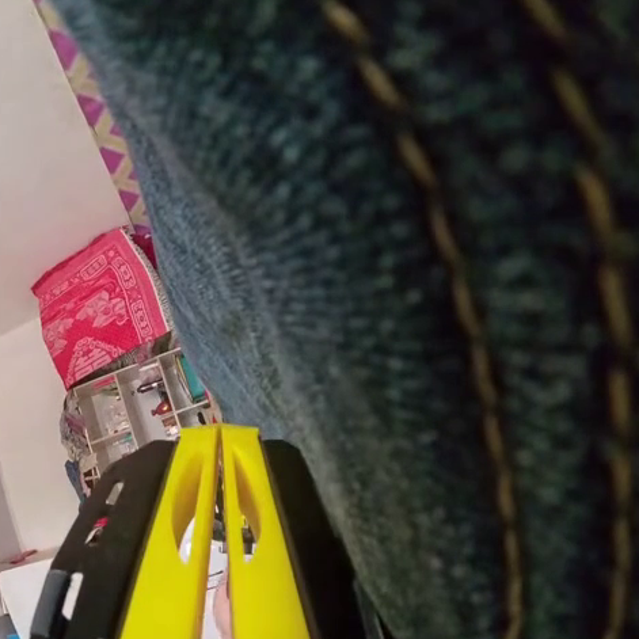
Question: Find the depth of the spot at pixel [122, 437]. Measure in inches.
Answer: Roughly 160.8 in

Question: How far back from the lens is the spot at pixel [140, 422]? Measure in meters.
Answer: Roughly 4.220 m

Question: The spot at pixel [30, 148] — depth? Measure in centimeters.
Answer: Roughly 261.6 cm

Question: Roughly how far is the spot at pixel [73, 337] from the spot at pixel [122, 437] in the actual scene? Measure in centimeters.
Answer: Roughly 137.5 cm

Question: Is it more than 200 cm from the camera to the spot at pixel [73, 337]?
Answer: Yes

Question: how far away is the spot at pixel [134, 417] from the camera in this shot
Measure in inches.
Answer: Roughly 164.7 in

